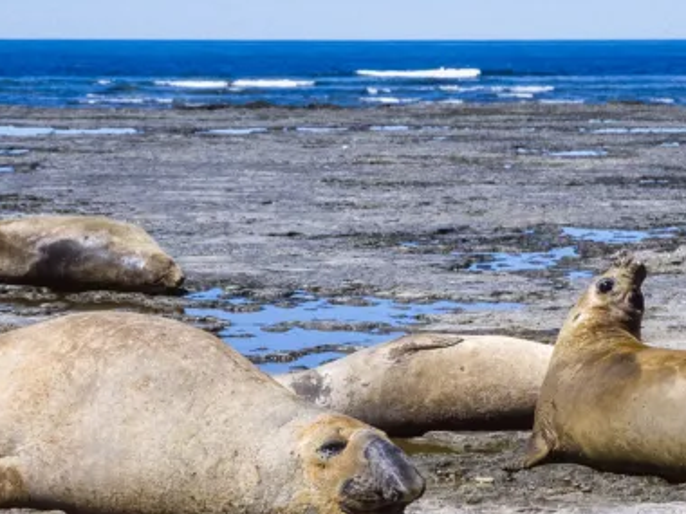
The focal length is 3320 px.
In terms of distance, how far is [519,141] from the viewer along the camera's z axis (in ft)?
222

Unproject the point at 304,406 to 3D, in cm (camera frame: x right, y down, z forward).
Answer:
(-16, 61, 1353)

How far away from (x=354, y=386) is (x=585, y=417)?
2.43 meters

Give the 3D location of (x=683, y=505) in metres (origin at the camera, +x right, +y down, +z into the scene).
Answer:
(1.42, 1.04, 13.86)

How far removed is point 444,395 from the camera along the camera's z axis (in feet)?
58.0

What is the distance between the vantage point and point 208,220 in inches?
1478

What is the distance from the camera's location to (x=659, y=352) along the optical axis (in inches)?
617

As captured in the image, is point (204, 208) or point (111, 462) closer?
point (111, 462)

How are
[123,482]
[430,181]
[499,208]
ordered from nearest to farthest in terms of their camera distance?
[123,482], [499,208], [430,181]

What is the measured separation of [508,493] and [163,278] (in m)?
12.0

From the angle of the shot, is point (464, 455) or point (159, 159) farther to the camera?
point (159, 159)

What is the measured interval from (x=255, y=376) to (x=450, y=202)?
2808cm

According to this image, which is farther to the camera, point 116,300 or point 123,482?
point 116,300

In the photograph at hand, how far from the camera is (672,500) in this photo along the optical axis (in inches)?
557

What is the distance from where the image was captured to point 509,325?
22.9 meters

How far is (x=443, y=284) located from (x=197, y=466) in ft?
46.7

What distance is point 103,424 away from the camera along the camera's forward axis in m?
13.4

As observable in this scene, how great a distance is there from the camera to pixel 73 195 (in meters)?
43.5

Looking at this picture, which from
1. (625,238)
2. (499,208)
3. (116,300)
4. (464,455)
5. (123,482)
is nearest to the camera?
(123,482)

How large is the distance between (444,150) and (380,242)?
1147 inches

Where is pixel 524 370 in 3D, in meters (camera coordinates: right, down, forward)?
(0.97, 0.61, 17.79)

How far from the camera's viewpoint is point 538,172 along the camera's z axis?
51.7m

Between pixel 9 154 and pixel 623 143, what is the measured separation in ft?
44.6
